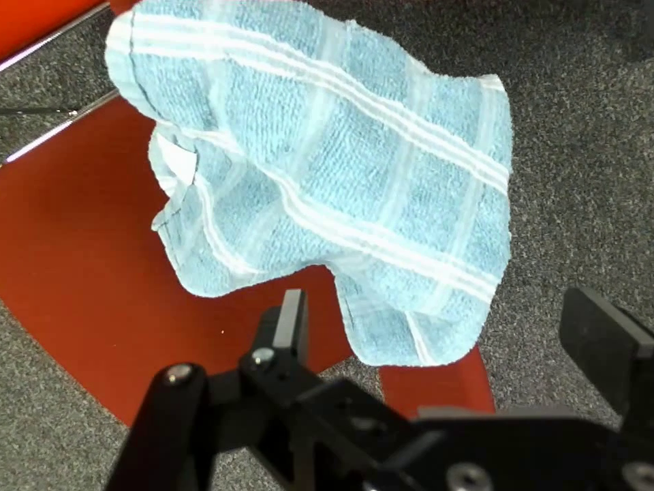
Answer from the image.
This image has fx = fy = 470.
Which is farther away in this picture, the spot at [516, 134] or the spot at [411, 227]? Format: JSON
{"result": "spot at [516, 134]"}
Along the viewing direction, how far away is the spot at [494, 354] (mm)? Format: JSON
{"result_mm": 1162}
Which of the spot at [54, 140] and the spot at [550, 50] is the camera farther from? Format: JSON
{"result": "spot at [550, 50]"}
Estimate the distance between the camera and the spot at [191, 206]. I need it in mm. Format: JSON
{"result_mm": 292}
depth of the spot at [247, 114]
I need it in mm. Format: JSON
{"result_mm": 201}
